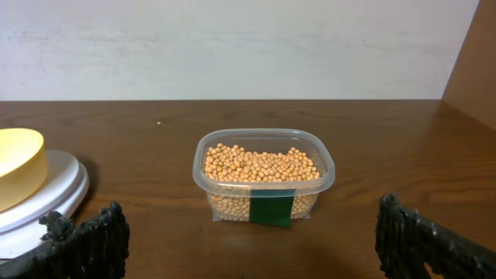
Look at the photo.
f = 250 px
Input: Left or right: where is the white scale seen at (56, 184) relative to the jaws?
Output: Left.
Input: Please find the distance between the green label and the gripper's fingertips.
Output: 0.189 meters.
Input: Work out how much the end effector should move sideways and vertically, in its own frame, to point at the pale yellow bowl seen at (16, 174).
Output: 0.230 meters to the left / 0.066 meters down.
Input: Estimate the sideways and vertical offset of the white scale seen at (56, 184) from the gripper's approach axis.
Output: 0.226 meters to the left / 0.103 meters down.
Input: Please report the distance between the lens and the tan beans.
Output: 0.319 meters.
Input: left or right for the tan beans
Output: Right.
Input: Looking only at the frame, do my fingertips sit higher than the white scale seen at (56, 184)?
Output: No.
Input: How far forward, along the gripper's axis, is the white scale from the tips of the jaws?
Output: 0.174 meters.
